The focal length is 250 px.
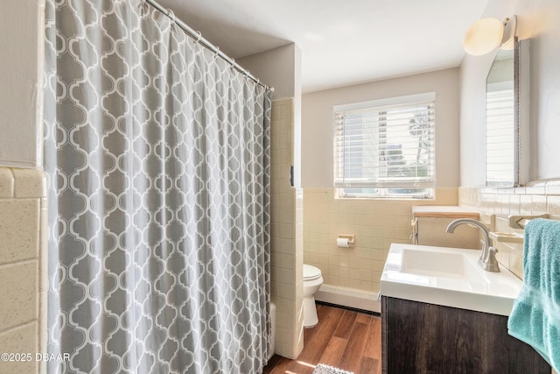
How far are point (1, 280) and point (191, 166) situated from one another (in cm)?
83

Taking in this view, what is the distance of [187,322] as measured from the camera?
42.5 inches

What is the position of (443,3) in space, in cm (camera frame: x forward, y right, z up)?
(141, 93, 104)

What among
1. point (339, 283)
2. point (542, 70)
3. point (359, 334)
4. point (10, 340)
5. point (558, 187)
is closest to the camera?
point (10, 340)

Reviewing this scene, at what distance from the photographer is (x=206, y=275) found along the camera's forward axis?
1.20 meters

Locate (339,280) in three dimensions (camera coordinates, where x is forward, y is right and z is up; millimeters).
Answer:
(2502, 597, -946)

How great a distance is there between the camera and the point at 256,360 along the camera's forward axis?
154 cm

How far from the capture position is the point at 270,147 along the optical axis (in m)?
1.80

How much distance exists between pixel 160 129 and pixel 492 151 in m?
1.58

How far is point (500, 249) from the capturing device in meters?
1.21

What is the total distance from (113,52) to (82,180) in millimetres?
438

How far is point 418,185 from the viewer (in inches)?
88.2

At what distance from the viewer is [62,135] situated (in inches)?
28.3

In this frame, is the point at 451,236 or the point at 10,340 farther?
the point at 451,236

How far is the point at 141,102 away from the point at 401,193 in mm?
2218

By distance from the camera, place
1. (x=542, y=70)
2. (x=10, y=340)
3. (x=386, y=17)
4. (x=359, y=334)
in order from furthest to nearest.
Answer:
(x=359, y=334) > (x=386, y=17) > (x=542, y=70) > (x=10, y=340)

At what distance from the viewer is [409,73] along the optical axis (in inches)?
88.7

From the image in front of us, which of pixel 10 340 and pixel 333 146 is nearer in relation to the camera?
pixel 10 340

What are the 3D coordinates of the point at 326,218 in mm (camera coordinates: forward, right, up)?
(2586, 489, -329)

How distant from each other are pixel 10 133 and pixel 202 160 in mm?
870

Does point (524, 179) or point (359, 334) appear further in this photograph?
point (359, 334)

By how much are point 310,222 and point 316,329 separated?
3.29 ft

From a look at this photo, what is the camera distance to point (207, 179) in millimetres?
1211
